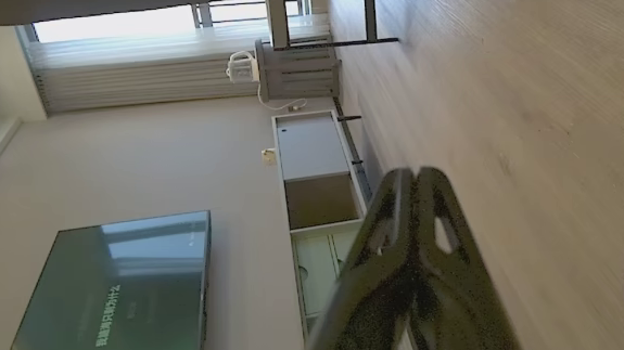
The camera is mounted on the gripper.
[INFO] distance camera to the point at column 165, row 281: 249 cm.
[INFO] the point at column 246, row 152 distance to camera: 326 cm.
[INFO] the point at column 557, row 261 camera depth: 99 cm.
[INFO] nearer item, the point at column 16, row 300 vs the point at column 167, row 25: The point at column 16, row 300.
[INFO] the point at column 13, row 273 camera depth: 279 cm.
[INFO] range to the point at column 224, row 258: 262 cm.
